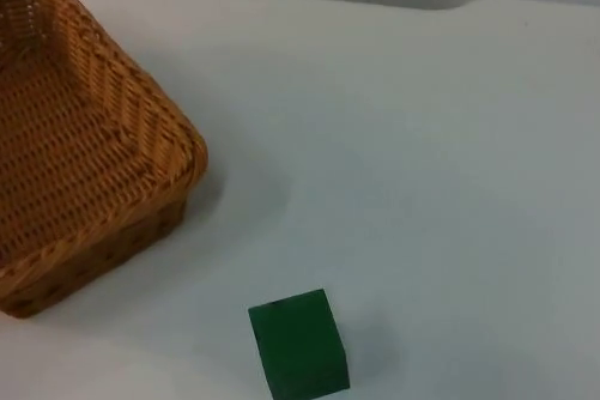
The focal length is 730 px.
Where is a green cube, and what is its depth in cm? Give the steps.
Location: (294, 328)
Opposite edges: (286, 298), (315, 397)
Apparent span = √((315 - 286)² + (397 - 298)²) = 103 px
Real span ≈ 6.5 cm
Distance from the camera = focal length × real span / apparent span = 730 × 6.5 / 103 = 46.1 cm
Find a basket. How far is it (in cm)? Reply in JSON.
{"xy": [102, 158], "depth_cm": 55.9}
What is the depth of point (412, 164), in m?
0.57
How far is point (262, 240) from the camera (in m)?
0.53
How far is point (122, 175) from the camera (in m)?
0.55
